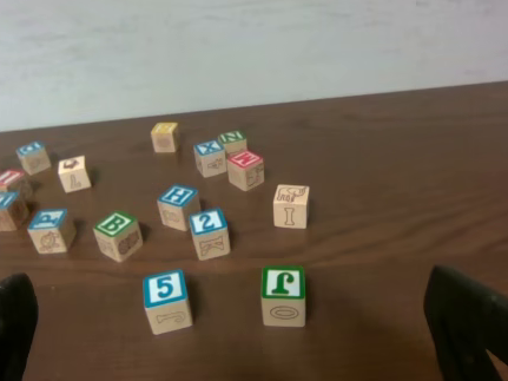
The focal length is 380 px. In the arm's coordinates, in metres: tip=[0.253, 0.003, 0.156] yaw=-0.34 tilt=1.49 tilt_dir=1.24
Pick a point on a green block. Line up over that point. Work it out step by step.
Green block: pixel (283, 278)
Spot straight below the gripper: below the image
Gap right in the image ≈ 0.025 m
Gap up in the image ≈ 0.133 m
Image right, in the arm's axes = (cos(yaw), sin(yaw)) = (cos(-0.34), sin(-0.34)) = (0.943, -0.333)
Image up, in the arm's axes = (-sin(yaw), cos(yaw)) = (0.333, 0.943)
Move = gap right · image right + gap up · image up = 0.025 · (0.943, -0.333) + 0.133 · (0.333, 0.943) = (0.068, 0.117) m
Target = tip + move = (0.253, 0.003) + (0.068, 0.117) = (0.321, 0.120) m
Length of the move = √(0.068² + 0.117²) = 0.135 m
Lined up to begin with (within 0.02 m)? 0.135 ≥ 0.02, so no
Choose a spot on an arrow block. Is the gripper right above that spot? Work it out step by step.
Arrow block: pixel (71, 168)
Spot straight below the gripper: below the image
Gap right in the image ≈ -0.197 m
Gap up in the image ≈ 0.320 m
Image right, in the arm's axes = (cos(yaw), sin(yaw)) = (cos(-0.34), sin(-0.34)) = (0.943, -0.333)
Image up, in the arm's axes = (-sin(yaw), cos(yaw)) = (0.333, 0.943)
Move = gap right · image right + gap up · image up = -0.197 · (0.943, -0.333) + 0.320 · (0.333, 0.943) = (-0.079, 0.367) m
Target = tip + move = (0.253, 0.003) + (-0.079, 0.367) = (0.174, 0.370) m
Length of the move = √((-0.079)² + 0.367²) = 0.375 m
Lined up (within 0.02 m)? 0.375 ≥ 0.02, so no
